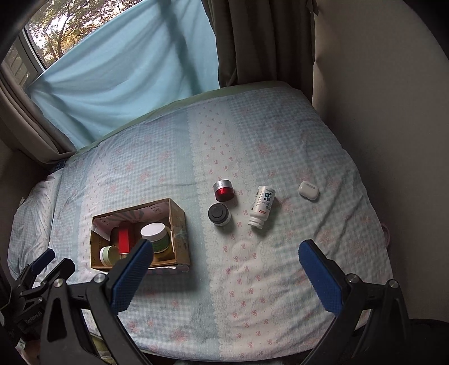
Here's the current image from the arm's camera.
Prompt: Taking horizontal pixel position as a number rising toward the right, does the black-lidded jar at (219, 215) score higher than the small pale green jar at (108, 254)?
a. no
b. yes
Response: b.

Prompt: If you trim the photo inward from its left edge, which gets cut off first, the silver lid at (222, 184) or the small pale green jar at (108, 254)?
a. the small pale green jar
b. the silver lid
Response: a.

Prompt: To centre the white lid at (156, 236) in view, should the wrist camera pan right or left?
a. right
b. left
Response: b.

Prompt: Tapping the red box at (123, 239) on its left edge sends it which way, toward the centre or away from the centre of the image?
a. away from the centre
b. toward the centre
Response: b.

